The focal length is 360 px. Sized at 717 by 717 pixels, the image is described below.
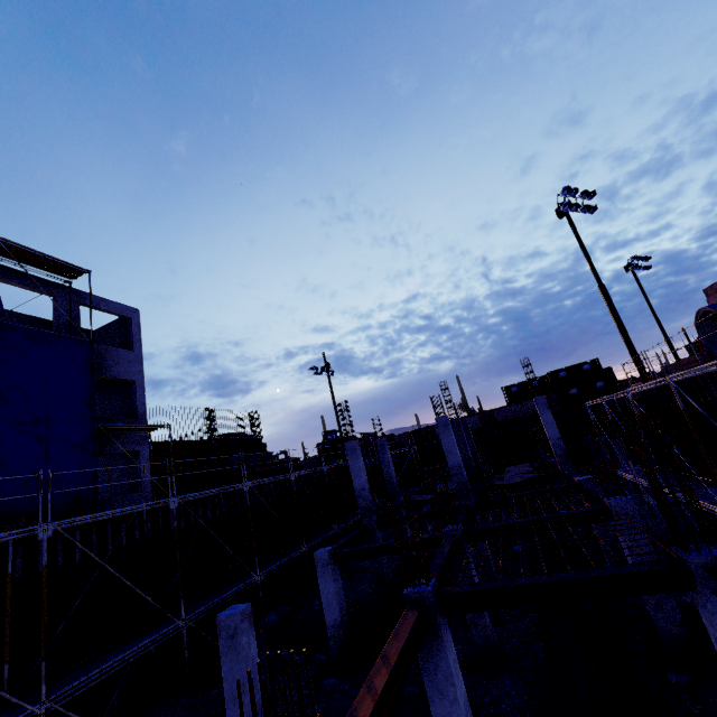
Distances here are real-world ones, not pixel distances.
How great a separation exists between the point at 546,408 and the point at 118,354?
24.4m

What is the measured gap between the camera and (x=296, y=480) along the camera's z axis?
2356 cm

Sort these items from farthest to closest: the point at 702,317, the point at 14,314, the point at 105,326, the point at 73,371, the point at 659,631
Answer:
the point at 105,326
the point at 14,314
the point at 73,371
the point at 702,317
the point at 659,631

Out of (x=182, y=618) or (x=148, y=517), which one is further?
(x=148, y=517)

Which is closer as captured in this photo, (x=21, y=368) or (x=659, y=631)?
(x=659, y=631)

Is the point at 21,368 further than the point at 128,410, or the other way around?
the point at 128,410

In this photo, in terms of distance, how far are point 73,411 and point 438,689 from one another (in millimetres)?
16783

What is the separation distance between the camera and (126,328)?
22.4m

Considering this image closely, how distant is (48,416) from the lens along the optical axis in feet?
47.9

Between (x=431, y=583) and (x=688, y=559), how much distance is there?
448 cm

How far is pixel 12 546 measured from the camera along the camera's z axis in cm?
998

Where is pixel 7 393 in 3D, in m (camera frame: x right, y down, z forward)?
(-13.30, 1.34, 13.58)

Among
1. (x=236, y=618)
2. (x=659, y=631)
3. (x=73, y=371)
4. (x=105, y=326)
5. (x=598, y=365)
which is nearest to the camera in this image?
(x=236, y=618)

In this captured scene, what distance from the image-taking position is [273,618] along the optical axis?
16312 millimetres

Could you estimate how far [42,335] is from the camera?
15.3 meters

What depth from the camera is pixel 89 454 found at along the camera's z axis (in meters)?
15.5

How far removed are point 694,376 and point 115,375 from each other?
25.8 metres

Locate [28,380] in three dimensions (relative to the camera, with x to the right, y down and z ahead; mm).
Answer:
(-13201, 874, 14344)

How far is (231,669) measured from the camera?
8.58m

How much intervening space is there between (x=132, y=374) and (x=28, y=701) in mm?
14929

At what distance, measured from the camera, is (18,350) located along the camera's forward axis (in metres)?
14.4

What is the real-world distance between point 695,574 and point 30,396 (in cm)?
2044

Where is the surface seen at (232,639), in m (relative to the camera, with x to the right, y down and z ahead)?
(-3.06, 6.81, 8.70)
